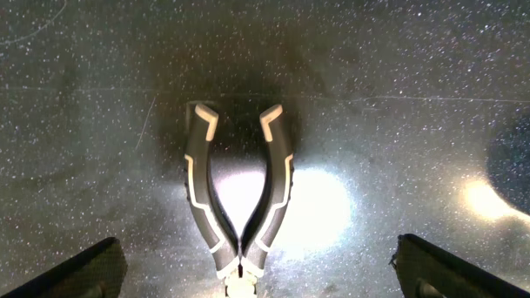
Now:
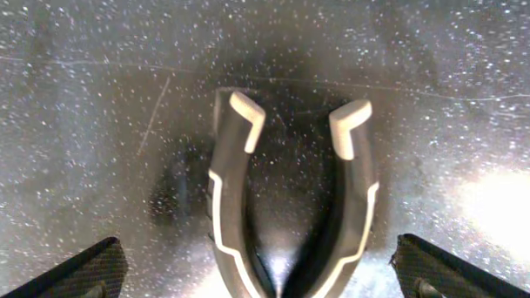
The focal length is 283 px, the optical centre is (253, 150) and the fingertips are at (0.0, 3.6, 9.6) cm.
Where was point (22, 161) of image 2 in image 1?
[54, 158]
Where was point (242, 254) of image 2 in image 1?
[210, 208]
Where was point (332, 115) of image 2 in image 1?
[260, 115]
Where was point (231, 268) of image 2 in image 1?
[202, 218]
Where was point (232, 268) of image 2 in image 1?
[204, 218]
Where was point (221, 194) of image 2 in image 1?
[193, 168]
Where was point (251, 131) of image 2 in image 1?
[208, 127]
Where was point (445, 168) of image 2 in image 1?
[338, 145]
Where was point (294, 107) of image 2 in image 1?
[238, 111]
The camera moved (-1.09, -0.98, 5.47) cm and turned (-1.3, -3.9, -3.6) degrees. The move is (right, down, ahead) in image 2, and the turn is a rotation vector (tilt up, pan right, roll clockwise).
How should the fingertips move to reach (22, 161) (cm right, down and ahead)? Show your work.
Match in image 1: (54, 158)
Lens distortion: small
Corrected for the turn = (54, 158) rotated by (1.3, 3.9, 3.6) degrees = (82, 140)
Shift in x = 82 - 22 = 60 px
Pixels from centre = 82 - 253 = -171 px
Depth = (focal length · move right - pixels from centre · move ahead) / shift = (283 · (-1.09) - (-171) · 5.47) / 60 = (-308.47 - (-935.37)) / 60 = 626.9 / 60 = 10.4 cm
Right of the camera = (x - centre x) · depth / focal length = (22 - 253) · 10.4 / 283 = -8.5 cm
Down from the camera = (y - centre y) · depth / focal length = (161 - 150) · 10.4 / 283 = 0.4 cm
From the fingertips = (right, down, depth) - fingertips = (-8.5, 0.4, 10.4) - (0.0, 3.6, 9.6) = (-8.5, -3.2, 0.8) cm
Is that point where the fingertips would close? no
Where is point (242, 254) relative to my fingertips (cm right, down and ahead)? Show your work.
Match in image 1: (210, 208)
Lens distortion: small
Corrected for the turn = (210, 208) rotated by (1.3, 3.9, 3.6) degrees = (226, 199)
Shift in y = 199 - 254 = -55 px
Pixels from centre = 199 - 150 = 49 px
Depth = (focal length · move down - pixels from centre · move ahead) / shift = (283 · (-0.98) - 49 · 5.47) / (-55) = (-277.34 - 268.03) / (-55) = -545.37 / (-55) = 9.9 cm
Right of the camera = (x - centre x) · depth / focal length = (242 - 253) · 9.9 / 283 = -0.4 cm
Down from the camera = (y - centre y) · depth / focal length = (254 - 150) · 9.9 / 283 = 3.6 cm
From the fingertips = (right, down, depth) - fingertips = (-0.4, 3.6, 9.9) - (0.0, 3.6, 9.6) = (-0.4, 0.0, 0.3) cm
Is that point where the fingertips would close? yes
